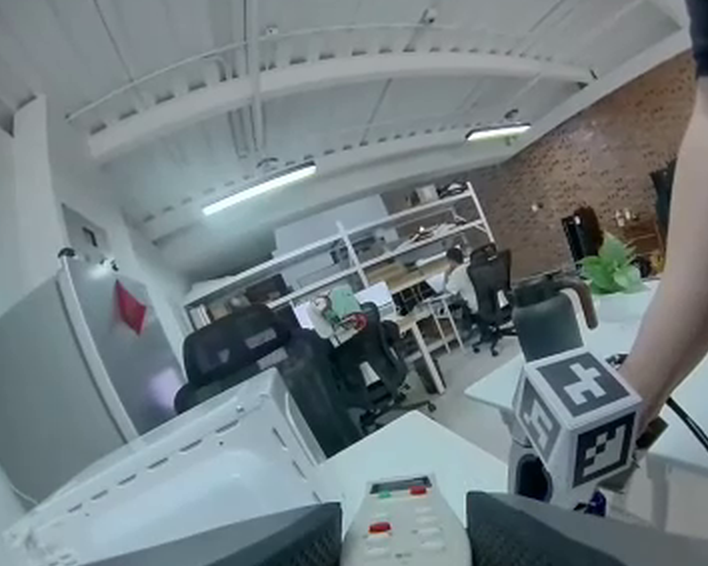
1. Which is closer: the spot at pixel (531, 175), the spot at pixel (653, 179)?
The spot at pixel (653, 179).
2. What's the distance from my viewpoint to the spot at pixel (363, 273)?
Roughly 3.61 meters.
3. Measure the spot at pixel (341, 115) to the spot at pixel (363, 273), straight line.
Roughly 1.73 meters.
